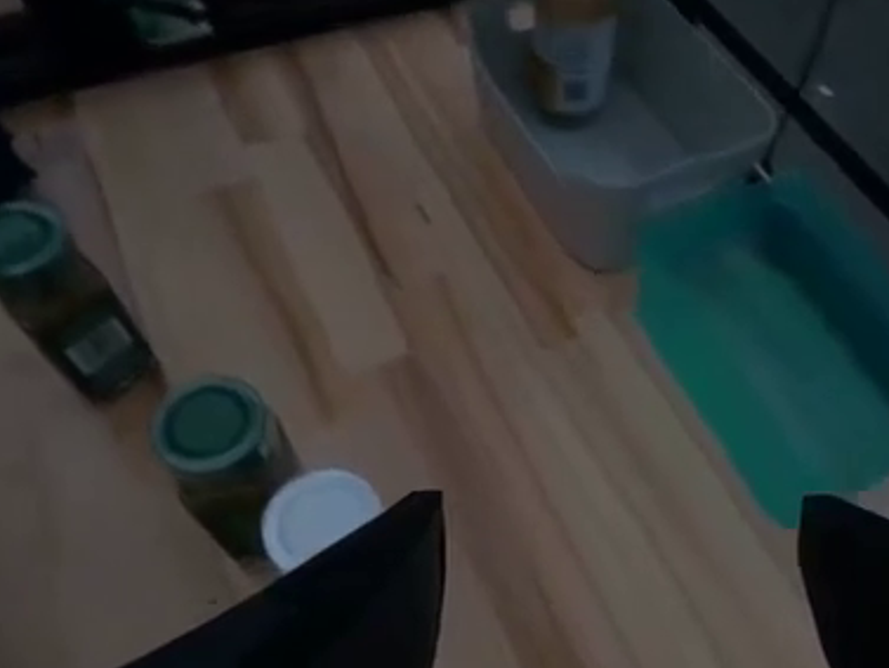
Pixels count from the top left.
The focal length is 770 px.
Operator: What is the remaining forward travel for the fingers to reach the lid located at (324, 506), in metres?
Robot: 0.162 metres from the fingertips.
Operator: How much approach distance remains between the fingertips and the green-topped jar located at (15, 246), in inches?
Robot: Approximately 9.7 inches.
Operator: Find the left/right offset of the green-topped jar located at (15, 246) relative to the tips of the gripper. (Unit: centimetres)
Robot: About 25.6 centimetres to the left, I think.
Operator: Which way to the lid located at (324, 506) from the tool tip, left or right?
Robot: Hmm, left.
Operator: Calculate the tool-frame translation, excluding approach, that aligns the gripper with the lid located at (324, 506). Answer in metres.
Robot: Move the gripper 0.101 metres to the left and 0.088 metres down.
